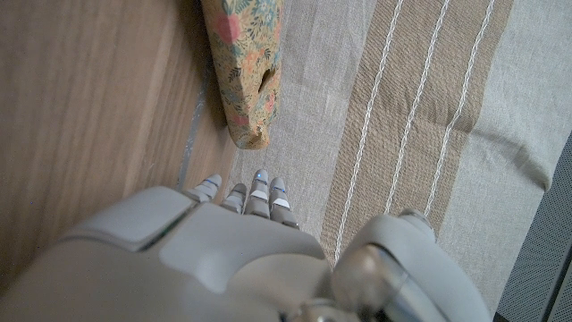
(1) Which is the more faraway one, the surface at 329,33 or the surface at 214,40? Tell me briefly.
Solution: The more distant is the surface at 329,33.
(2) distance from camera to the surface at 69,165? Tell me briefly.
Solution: About 10.5 cm.
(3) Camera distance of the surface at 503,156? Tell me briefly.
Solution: Somewhere near 53.1 cm.
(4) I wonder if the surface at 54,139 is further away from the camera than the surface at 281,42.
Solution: No
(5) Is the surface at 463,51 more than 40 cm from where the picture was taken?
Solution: Yes
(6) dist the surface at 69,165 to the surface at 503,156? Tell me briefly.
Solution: 81.0 cm
